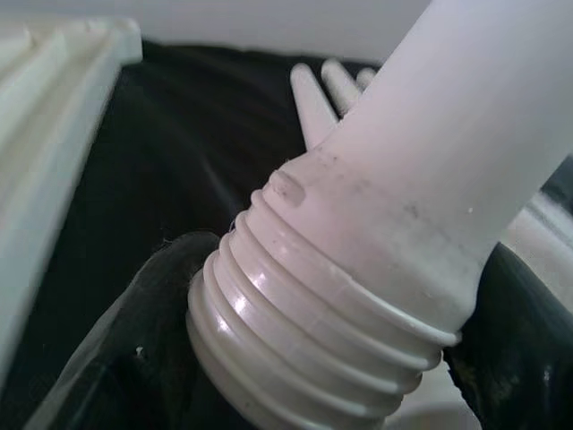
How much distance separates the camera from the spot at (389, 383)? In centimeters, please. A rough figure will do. 6
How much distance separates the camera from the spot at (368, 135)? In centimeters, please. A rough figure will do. 6
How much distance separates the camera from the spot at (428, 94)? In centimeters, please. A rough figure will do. 6
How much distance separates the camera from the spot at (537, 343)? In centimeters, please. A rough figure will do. 6
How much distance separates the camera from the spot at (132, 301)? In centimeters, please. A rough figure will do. 6
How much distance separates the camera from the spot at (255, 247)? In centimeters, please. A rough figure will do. 6
